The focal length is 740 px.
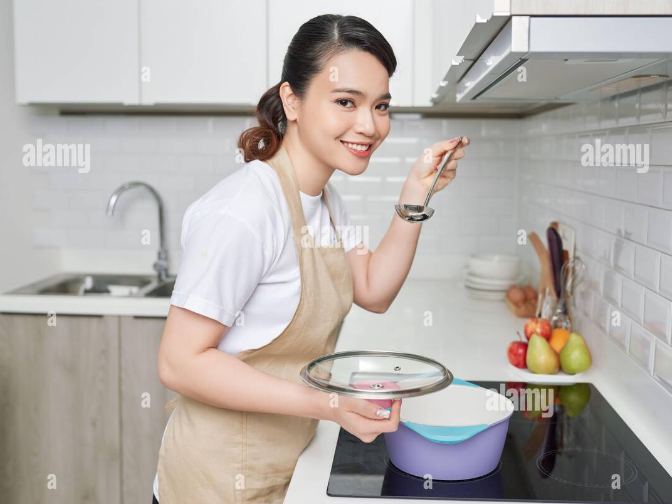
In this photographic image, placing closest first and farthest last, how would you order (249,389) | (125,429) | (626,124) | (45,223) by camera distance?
(249,389) → (626,124) → (125,429) → (45,223)

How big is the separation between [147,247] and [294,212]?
198 cm

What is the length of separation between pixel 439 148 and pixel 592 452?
2.09 feet

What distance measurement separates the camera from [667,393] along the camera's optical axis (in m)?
1.35

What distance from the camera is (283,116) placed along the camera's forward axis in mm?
1412

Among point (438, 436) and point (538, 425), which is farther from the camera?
point (538, 425)

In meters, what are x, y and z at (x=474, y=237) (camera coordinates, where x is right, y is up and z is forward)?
(0.58, 0.06, 3.14)

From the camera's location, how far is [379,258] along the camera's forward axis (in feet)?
5.34

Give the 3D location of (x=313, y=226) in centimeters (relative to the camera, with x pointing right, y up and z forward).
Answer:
(-4, 5, 139)

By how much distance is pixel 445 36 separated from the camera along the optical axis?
1.91 metres

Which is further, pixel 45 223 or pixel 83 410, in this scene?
pixel 45 223

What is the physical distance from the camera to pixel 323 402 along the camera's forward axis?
111 cm

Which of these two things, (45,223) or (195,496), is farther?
(45,223)

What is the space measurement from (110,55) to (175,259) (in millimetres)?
890

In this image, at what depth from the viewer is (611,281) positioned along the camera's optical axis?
1.72 meters

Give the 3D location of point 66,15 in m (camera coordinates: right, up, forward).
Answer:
(-0.96, 0.84, 2.64)

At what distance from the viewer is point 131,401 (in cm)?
252

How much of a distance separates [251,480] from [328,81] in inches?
27.8

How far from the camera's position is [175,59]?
104 inches

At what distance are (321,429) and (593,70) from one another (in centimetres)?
81

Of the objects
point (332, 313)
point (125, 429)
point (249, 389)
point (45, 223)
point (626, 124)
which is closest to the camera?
point (249, 389)

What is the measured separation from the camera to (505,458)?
1.29 meters

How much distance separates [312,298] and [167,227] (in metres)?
1.96
